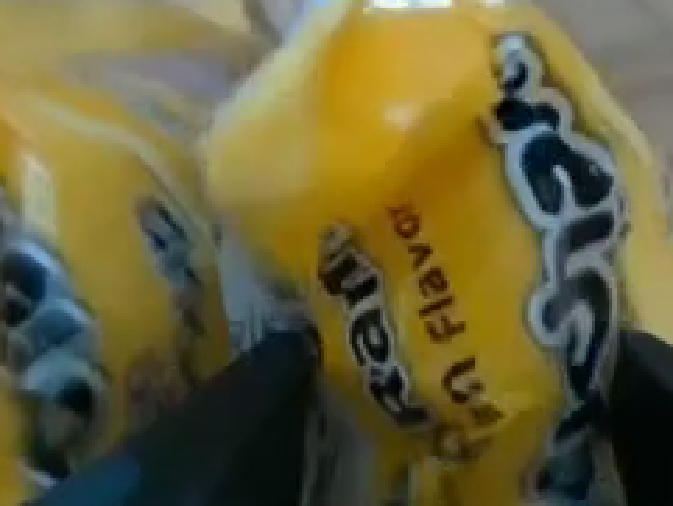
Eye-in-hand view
depth to the yellow Maruchan packet near x=478, y=300 (meters): 0.093
the surface at x=20, y=320 to the surface at x=180, y=434 depth separation (meters): 0.027
the surface at x=163, y=328 camera distance (meters): 0.115
measured distance the yellow Maruchan packet near x=478, y=300 to the surface at x=333, y=314 (meters): 0.016
the surface at x=263, y=191 depth value (meters): 0.098
